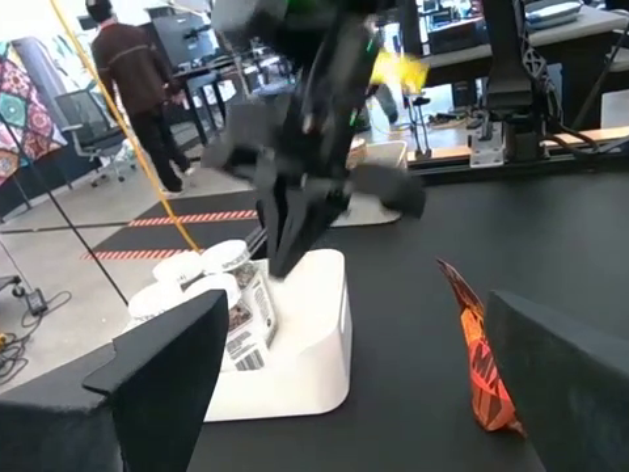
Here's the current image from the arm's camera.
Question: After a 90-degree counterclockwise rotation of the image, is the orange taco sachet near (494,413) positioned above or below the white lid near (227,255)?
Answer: above

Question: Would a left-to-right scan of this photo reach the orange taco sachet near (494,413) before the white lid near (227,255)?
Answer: no

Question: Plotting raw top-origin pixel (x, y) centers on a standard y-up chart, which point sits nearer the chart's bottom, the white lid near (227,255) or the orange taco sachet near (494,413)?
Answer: the white lid

